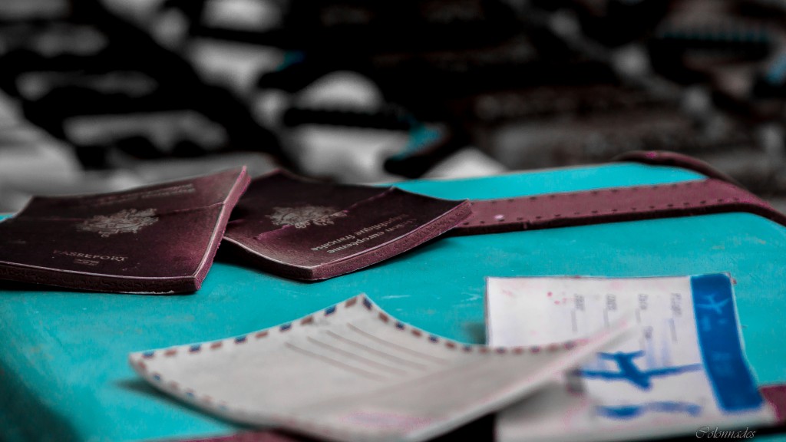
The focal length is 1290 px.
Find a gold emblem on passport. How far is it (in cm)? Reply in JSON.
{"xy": [120, 222], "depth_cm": 44.4}
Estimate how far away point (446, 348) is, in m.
0.345
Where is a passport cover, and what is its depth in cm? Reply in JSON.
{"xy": [332, 225], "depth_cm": 44.1}
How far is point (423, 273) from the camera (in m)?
0.419
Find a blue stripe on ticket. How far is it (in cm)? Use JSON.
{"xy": [722, 344], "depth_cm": 34.6}
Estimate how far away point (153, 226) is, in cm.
43.7
